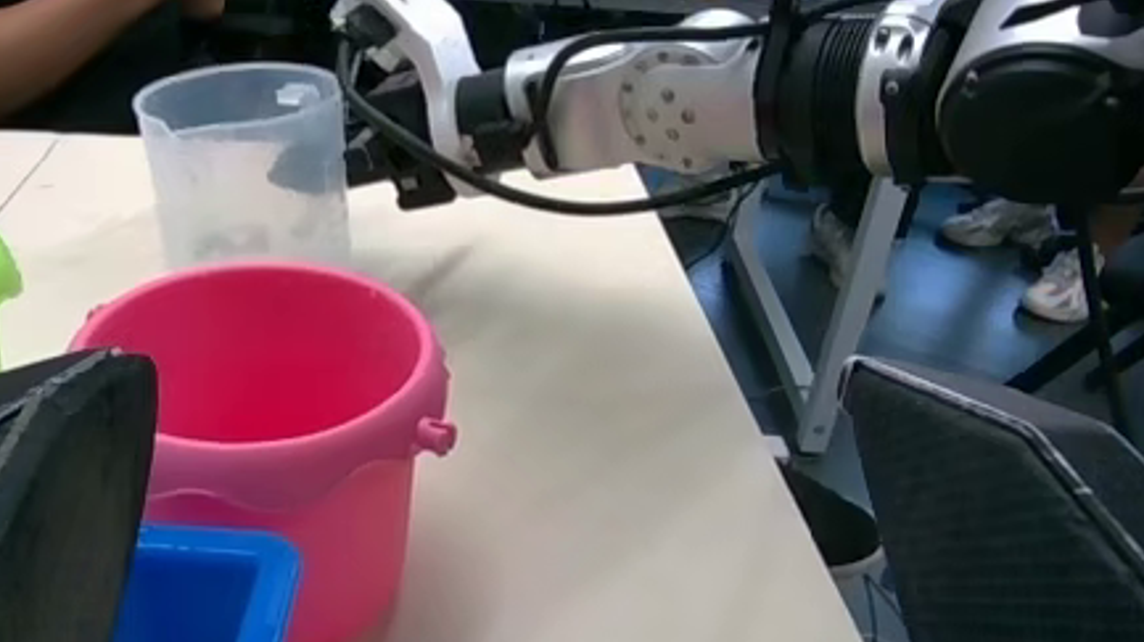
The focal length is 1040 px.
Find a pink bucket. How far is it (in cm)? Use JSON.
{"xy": [294, 461], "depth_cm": 28.0}
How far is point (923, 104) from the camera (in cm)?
38.6
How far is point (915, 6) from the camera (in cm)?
39.7
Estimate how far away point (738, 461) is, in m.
0.435
